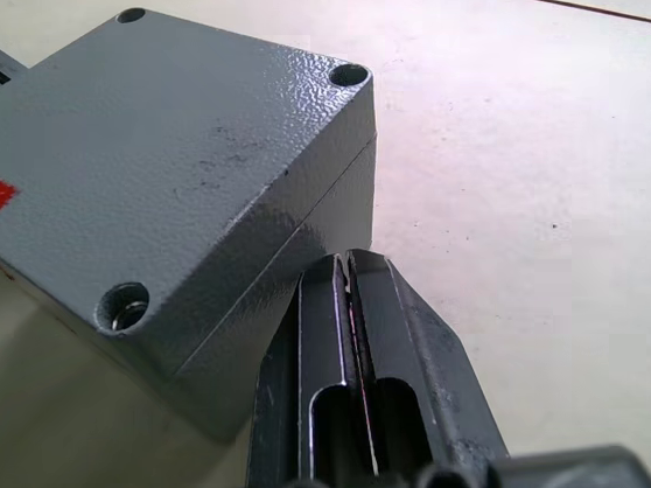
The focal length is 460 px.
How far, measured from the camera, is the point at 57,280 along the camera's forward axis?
65 mm

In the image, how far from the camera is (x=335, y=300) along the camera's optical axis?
84 mm

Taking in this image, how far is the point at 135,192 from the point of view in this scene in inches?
2.94

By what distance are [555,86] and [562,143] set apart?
1.21 inches

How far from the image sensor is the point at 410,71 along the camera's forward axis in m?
0.185

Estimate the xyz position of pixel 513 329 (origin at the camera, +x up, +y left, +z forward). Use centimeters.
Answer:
(-2.2, -4.8, 11.7)

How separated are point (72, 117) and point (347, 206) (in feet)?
0.195

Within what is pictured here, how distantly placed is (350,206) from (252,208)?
0.113 feet

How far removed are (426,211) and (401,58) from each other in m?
0.084

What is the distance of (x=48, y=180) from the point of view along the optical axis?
0.257ft

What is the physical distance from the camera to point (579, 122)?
0.158 meters

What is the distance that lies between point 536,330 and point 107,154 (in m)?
0.106

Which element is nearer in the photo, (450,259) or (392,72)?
(450,259)

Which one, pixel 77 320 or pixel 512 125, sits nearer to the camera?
pixel 77 320

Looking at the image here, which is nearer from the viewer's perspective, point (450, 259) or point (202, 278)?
point (202, 278)

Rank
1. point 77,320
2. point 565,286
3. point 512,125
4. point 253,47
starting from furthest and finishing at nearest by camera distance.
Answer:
point 512,125
point 565,286
point 253,47
point 77,320

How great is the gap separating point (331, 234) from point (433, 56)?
12.5 cm

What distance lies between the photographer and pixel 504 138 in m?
0.157

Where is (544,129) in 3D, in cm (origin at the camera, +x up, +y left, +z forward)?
(4.0, -7.5, 15.8)

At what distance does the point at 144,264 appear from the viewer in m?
0.065

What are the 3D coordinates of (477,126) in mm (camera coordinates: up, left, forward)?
(42, -54, 162)

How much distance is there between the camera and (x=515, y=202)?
141 mm

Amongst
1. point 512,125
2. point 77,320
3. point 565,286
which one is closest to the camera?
point 77,320
